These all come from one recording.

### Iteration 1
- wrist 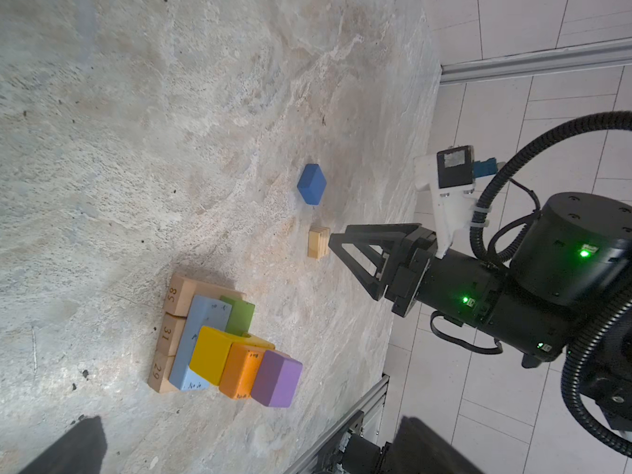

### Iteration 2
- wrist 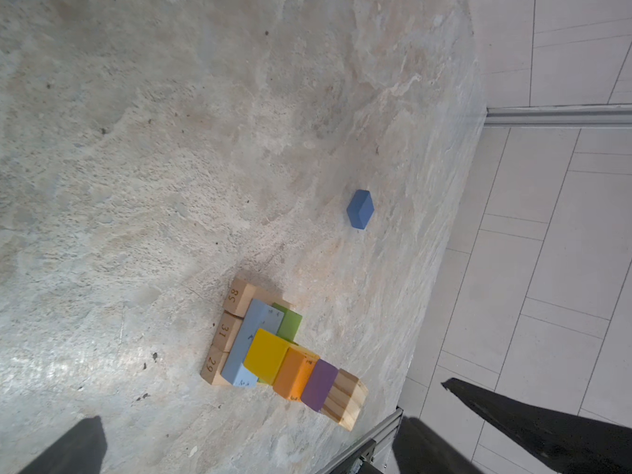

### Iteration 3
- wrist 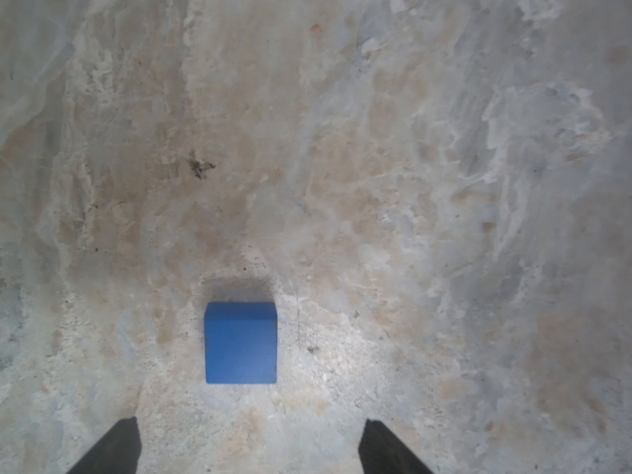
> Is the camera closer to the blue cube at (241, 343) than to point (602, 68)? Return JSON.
{"value": true}
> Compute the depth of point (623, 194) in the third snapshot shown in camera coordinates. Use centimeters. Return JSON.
{"value_cm": 16.2}
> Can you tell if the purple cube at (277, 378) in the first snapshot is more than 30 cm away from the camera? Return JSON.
{"value": false}
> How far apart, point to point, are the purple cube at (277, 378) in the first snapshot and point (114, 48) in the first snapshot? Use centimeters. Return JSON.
{"value_cm": 19.9}
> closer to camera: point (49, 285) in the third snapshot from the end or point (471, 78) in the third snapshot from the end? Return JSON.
{"value": "point (49, 285) in the third snapshot from the end"}
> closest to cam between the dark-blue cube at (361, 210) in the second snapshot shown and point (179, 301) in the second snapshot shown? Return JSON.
{"value": "point (179, 301) in the second snapshot shown"}
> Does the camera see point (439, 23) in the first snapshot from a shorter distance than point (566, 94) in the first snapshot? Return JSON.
{"value": true}
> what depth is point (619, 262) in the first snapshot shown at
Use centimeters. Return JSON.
{"value_cm": 24.6}
